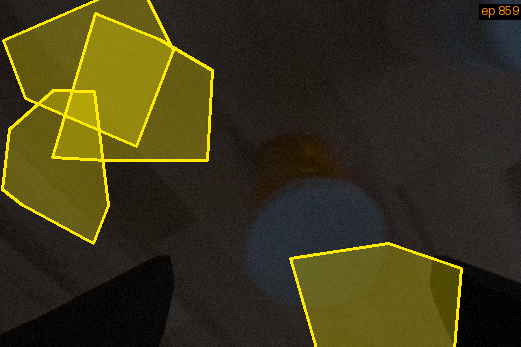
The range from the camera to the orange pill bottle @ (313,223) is 113 mm.
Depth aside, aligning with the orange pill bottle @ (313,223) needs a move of 3 mm right and 11 mm up.
